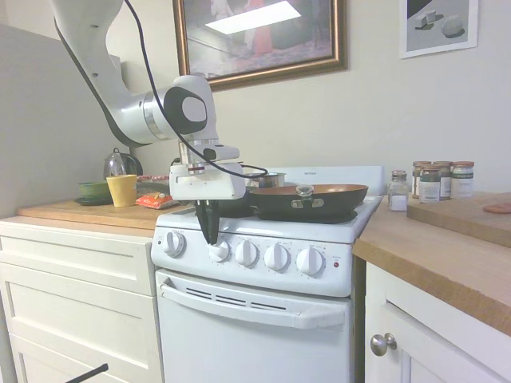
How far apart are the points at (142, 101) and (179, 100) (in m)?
0.070
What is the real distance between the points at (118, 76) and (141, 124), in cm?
10.4
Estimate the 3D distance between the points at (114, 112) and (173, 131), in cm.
12.1
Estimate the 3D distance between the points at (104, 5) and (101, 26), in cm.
4.1
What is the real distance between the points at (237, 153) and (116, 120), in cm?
23.3
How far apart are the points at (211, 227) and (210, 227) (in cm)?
0.2
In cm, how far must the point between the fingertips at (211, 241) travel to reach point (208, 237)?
1.7
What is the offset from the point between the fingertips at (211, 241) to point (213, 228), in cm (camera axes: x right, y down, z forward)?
0.5, -3.0, -1.5
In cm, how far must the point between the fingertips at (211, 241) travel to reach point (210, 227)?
3.8
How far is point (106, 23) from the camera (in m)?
0.471
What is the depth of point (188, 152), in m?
0.639
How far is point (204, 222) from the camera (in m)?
0.689
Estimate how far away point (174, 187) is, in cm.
72.0
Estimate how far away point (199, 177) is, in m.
0.671
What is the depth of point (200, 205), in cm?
68.9
